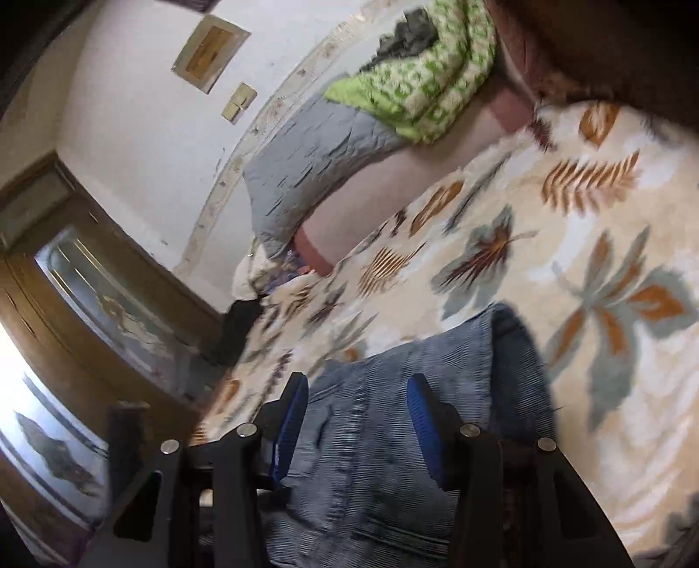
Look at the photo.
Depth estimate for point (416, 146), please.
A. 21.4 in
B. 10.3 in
A.
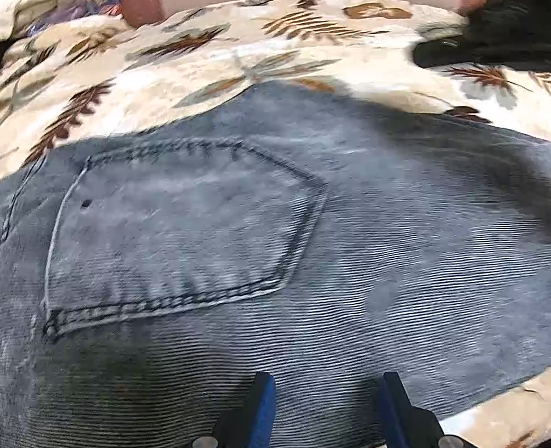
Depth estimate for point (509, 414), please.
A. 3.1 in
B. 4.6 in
B.
